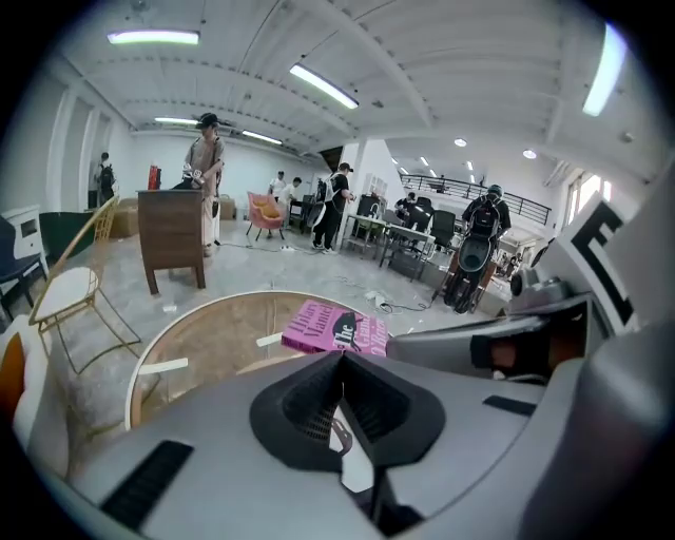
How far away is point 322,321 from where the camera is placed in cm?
37.2

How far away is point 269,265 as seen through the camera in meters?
1.760

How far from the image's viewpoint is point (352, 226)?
325.6 centimetres

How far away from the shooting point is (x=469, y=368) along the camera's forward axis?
60 millimetres

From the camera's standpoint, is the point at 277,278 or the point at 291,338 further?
the point at 277,278

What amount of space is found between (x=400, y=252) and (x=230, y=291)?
8.323 feet

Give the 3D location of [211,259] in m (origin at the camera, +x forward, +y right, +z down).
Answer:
(1.523, -1.459, -0.118)

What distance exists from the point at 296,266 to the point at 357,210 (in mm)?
2030

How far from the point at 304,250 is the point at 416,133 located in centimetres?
300.5

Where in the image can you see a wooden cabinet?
(174,232)

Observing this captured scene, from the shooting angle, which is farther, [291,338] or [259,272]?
[259,272]

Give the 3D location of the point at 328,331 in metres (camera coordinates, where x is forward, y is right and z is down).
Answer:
(0.343, -0.025, 0.138)

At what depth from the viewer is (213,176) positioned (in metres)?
1.336

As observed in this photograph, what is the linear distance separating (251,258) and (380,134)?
345.6cm

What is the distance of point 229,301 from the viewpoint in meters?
0.399

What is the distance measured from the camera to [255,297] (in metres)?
0.454

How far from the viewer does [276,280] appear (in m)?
1.480

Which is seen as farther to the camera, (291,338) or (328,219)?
(328,219)
